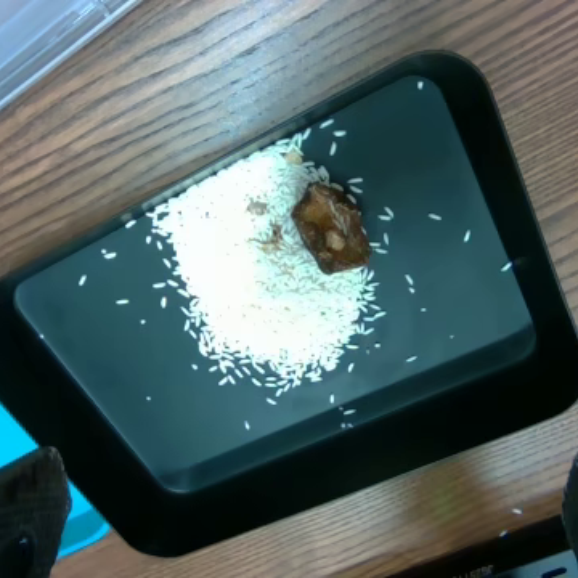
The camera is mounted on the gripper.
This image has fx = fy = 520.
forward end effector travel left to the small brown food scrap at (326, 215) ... 16 cm
